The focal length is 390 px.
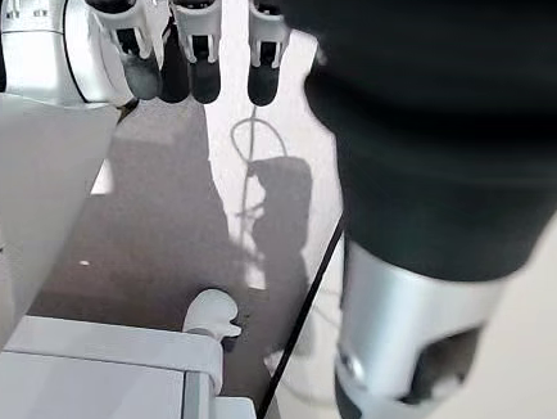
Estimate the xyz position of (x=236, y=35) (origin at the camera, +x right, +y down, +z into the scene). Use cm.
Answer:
(-6.8, -27.2, 61.6)

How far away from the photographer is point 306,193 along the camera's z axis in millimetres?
721

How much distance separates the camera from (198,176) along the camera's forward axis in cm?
68.6

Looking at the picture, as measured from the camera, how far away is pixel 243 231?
73.1 cm

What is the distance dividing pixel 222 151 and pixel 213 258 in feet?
0.69

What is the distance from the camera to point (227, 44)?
0.62 metres

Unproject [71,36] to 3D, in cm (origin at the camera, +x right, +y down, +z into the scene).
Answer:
(-11.8, -9.8, 21.2)

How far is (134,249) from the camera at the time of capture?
718 millimetres

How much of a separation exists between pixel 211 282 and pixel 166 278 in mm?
88

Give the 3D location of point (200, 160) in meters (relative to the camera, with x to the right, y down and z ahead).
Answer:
(-0.138, -0.087, 0.677)

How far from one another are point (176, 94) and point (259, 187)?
0.21 meters

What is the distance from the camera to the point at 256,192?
0.71 metres

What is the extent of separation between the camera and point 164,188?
2.247 ft

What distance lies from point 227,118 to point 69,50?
1.480 feet

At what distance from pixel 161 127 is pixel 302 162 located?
0.825 feet

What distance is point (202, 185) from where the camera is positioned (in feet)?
2.27

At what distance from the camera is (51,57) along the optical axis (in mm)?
208

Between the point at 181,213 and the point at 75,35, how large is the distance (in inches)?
20.00
